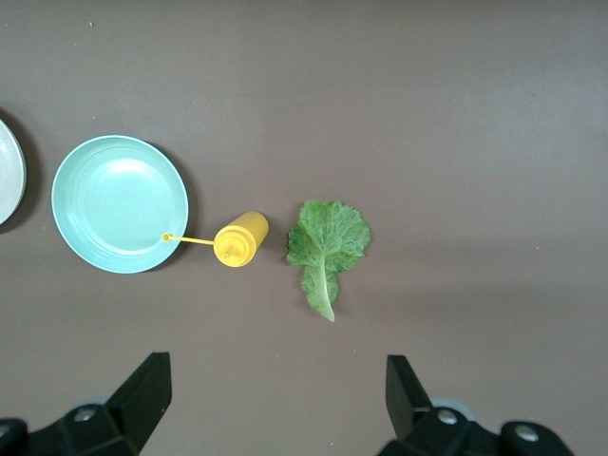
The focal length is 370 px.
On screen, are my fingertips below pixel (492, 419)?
No.
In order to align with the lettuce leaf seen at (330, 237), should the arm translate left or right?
The answer is right.
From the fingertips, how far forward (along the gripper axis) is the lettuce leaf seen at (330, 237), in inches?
The lettuce leaf seen at (330, 237) is 14.5 in ahead.
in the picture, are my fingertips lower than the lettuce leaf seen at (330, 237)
Yes.
